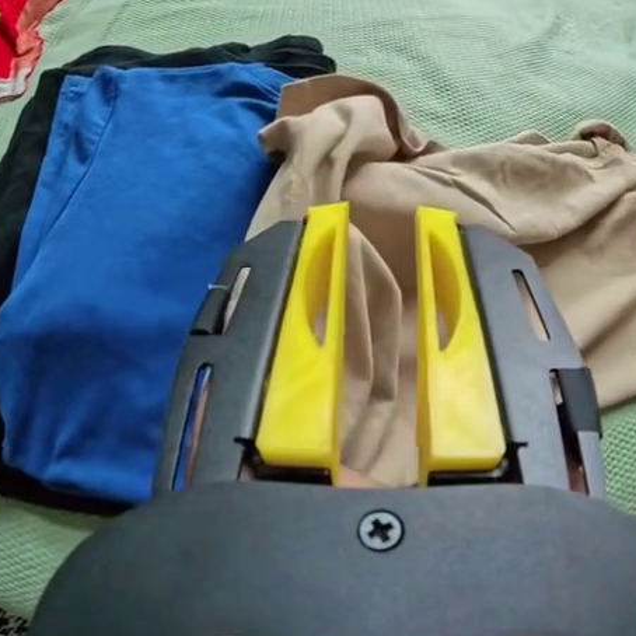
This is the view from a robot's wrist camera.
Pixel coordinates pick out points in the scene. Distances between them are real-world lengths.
Prompt: Between the point at x=144, y=419 and the point at x=257, y=163, what's the distance?
Response: 17.6 cm

Prompt: What is the depth value of the point at x=81, y=139?
Response: 23.4 cm

Prompt: What distance separates the point at x=272, y=163 from the camera?
Response: 25.0 cm

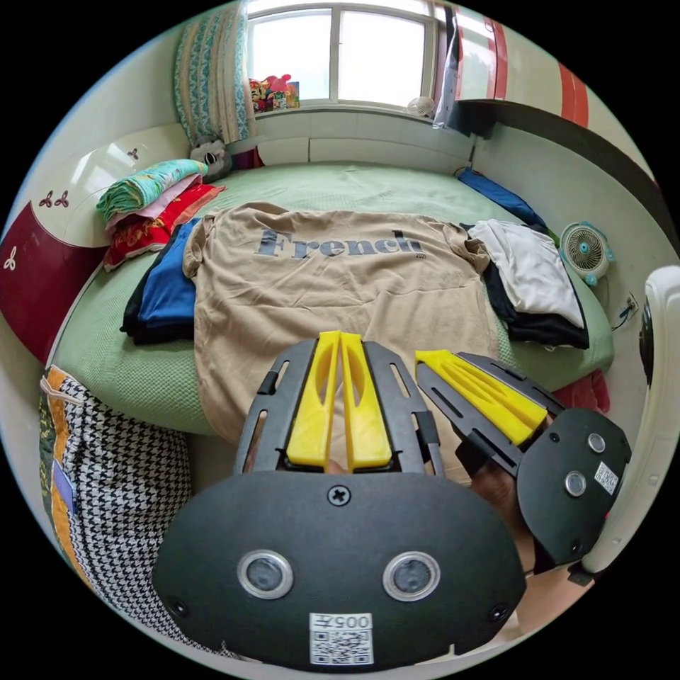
Prompt: Between the point at x=233, y=409 and the point at x=226, y=416, what's the distance?
Response: 2.0 cm

Prompt: What is the depth value of the point at x=226, y=416?
Response: 25.0 cm

Prompt: What distance separates the point at x=485, y=275 from the camera?
Response: 35.2 cm

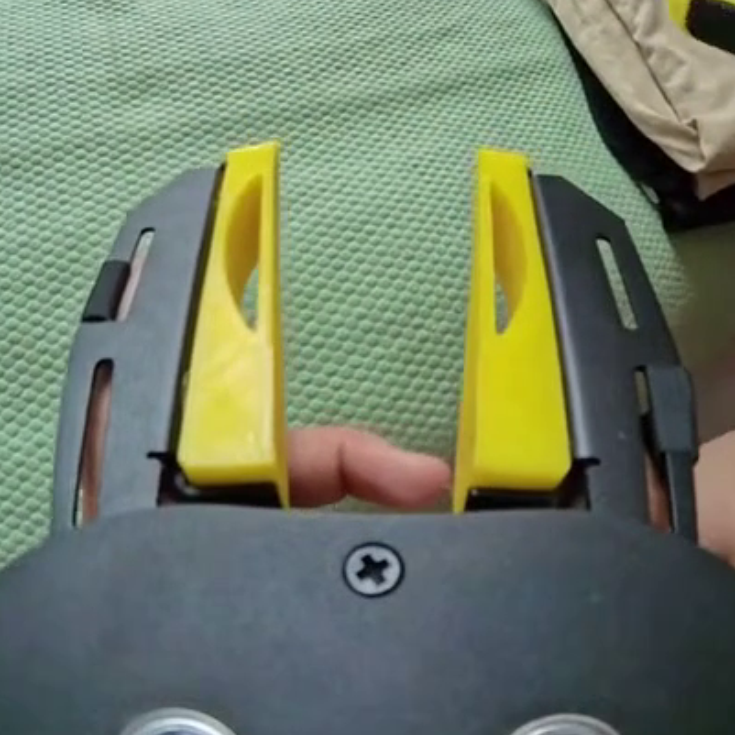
Prompt: Between the point at x=198, y=596 and the point at x=8, y=98, what's the distance?
Response: 30.9 cm

Prompt: What is the depth value of the point at x=35, y=371?
Response: 21.3 cm

Prompt: What distance separates the point at x=644, y=565 from the camera?
Response: 5.7 cm

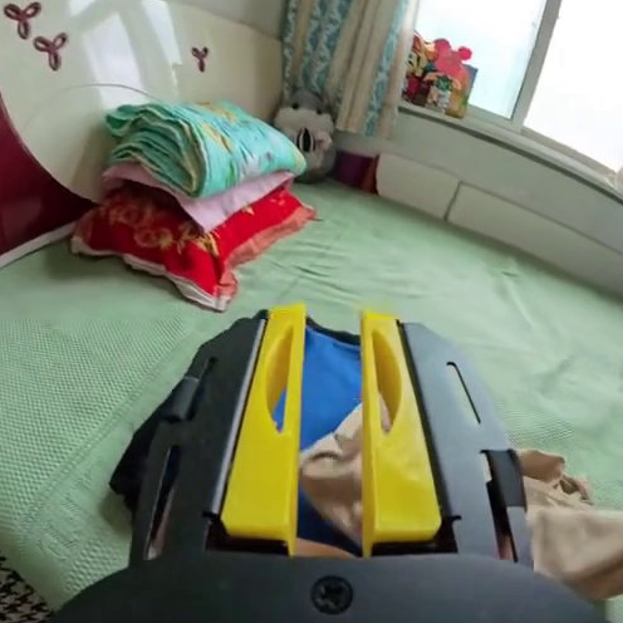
Prompt: Between the point at x=364, y=170 and the point at x=337, y=197, what's the distance?
Response: 27.5 cm

Prompt: What is the depth value of the point at x=278, y=58?
Response: 130.1 cm

Prompt: What distance separates the point at x=305, y=20 from the camera?
Response: 124.9 cm

